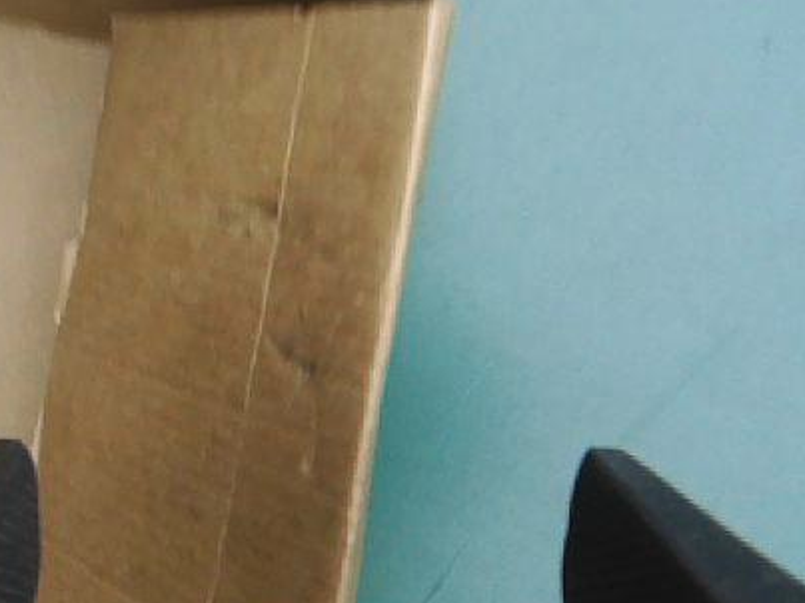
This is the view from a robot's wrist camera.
Checking alignment with the box at pixel (34, 160): does the arm go left or right?
left
How far is it, along the gripper's heading, from the fingertips to the box at pixel (34, 160) in cm?
17.3 cm
